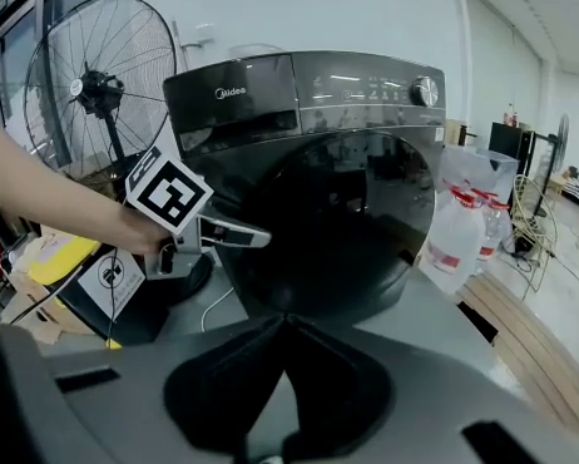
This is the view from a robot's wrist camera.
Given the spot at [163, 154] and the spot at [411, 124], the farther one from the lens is the spot at [411, 124].
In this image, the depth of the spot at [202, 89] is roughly 22.7 cm.
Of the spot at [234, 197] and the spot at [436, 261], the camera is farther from the spot at [436, 261].
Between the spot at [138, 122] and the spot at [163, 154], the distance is 103.6 cm.
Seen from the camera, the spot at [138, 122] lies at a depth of 74.8 cm.
